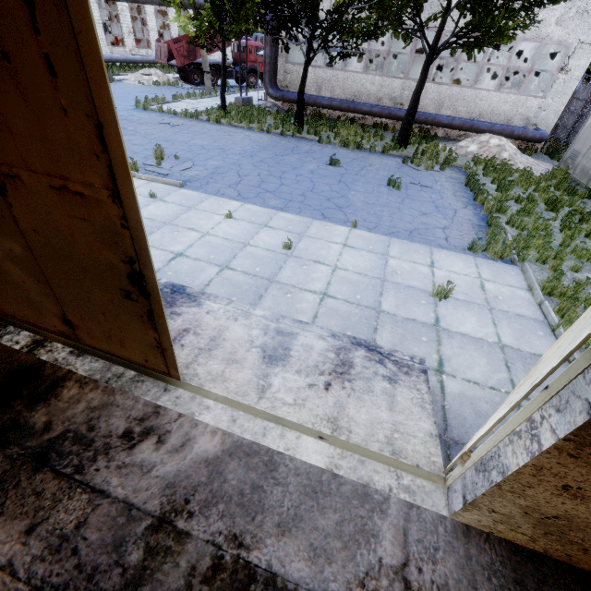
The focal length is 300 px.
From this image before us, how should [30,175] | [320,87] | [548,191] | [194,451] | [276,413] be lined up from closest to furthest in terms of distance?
[30,175] < [194,451] < [276,413] < [548,191] < [320,87]

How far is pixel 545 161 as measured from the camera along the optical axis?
16812mm

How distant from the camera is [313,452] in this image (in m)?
2.83

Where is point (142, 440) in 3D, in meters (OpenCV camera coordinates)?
(-1.43, 1.36, 2.76)

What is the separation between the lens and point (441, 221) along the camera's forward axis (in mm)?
8570

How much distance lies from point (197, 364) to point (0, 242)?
2200 millimetres

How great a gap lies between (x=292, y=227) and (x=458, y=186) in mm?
7991

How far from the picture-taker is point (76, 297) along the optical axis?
2.91 meters

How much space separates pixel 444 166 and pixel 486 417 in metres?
12.1

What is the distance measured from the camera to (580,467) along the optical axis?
5.59 ft

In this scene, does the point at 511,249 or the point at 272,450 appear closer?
the point at 272,450

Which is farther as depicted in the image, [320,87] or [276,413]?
[320,87]

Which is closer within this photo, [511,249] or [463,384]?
[463,384]

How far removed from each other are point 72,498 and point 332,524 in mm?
2110

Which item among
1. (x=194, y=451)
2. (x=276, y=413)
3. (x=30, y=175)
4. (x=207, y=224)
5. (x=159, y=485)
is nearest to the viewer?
(x=30, y=175)

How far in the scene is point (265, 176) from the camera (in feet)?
32.8

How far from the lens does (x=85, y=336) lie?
333 centimetres

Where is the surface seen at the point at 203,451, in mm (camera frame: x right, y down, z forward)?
(-853, 1445, 2744)

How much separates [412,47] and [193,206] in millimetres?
18669

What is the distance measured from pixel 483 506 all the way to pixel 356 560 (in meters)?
1.05

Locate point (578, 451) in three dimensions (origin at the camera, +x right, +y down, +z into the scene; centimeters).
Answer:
(157, 86, 163)

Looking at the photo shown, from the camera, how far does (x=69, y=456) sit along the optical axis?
8.53ft

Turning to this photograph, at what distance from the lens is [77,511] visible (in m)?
2.31
